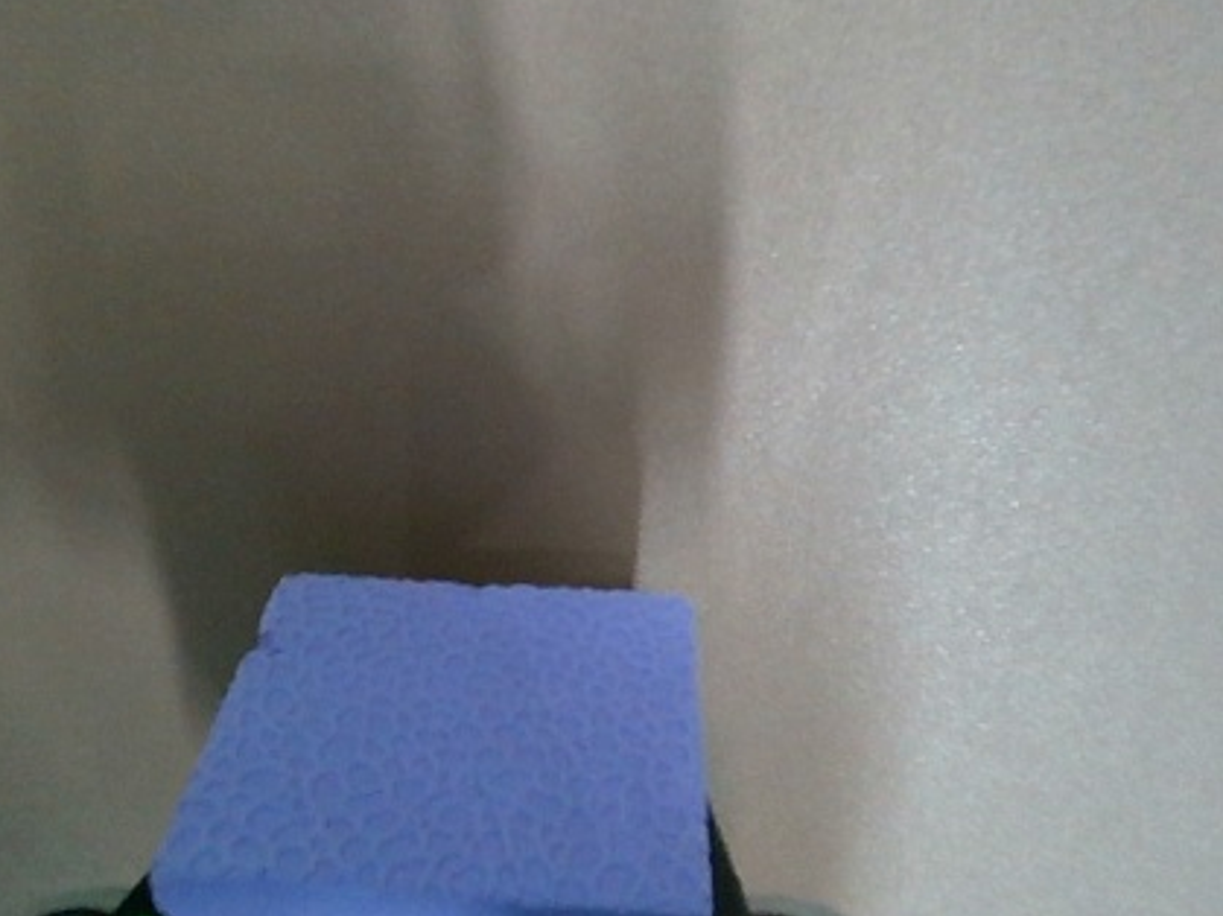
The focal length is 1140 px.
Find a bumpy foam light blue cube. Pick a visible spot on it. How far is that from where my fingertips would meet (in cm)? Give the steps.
Where the fingertips would meet: pixel (463, 871), depth ~ 16.4 cm
Bumpy foam light blue cube: pixel (439, 885), depth ~ 10.8 cm
Ahead = object depth - fingertip depth = 10.8 - 16.4 = -5.6 cm
Right of the fingertips ~ 0.1 cm
Down from the fingertips ~ -2.0 cm
Straight-line distance = sqrt(ahead**2 + right**2 + down**2) = sqrt((-5.6)**2 + 0.1**2 + (-2.0)**2) = 5.9 cm
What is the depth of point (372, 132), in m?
0.158
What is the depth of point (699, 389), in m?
0.168
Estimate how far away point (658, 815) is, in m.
0.117
